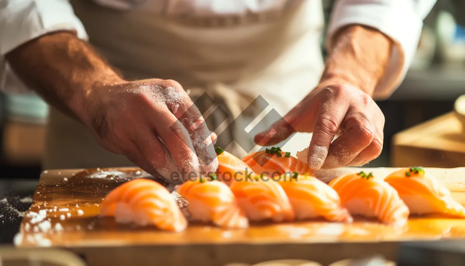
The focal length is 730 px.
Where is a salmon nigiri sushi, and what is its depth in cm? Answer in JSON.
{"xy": [143, 206], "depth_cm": 56.3}
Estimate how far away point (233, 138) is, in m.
0.792
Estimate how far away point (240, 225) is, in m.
0.565
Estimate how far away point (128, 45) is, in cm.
81.6
